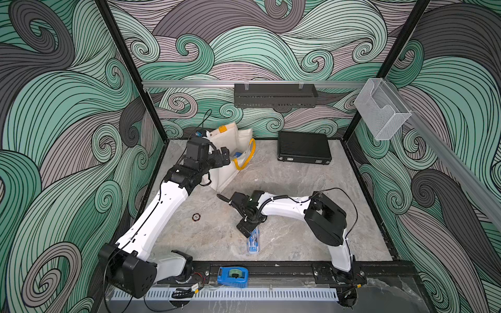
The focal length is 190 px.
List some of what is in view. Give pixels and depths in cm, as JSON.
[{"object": "black poker chip", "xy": [196, 217], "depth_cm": 90.0}, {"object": "black ribbed hard case", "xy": [291, 143], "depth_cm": 113.1}]
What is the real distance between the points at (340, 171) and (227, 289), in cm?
81.7
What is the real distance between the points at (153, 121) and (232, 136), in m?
0.50
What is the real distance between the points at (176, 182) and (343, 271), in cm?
60.3
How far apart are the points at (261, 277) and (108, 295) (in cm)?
57.3
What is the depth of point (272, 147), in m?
1.20
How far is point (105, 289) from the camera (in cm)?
71.9
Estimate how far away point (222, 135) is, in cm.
101.1
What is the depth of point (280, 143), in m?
1.13
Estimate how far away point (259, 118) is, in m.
1.17
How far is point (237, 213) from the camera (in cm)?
91.5
